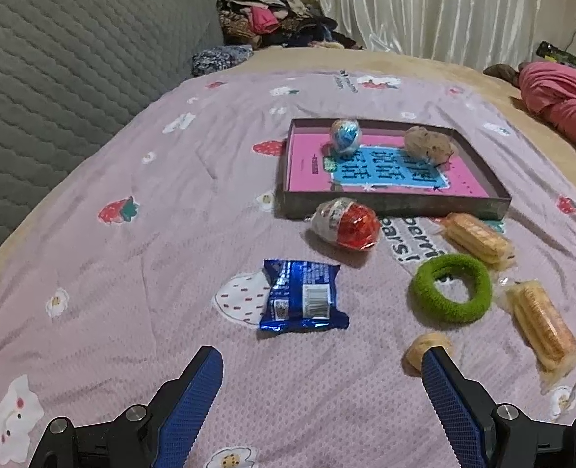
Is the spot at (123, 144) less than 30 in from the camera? yes
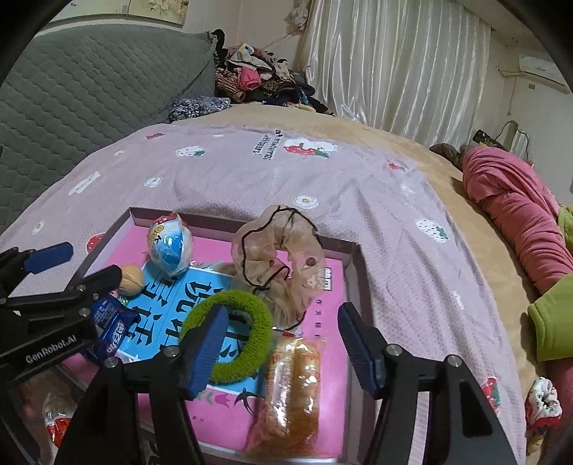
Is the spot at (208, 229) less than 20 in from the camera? yes
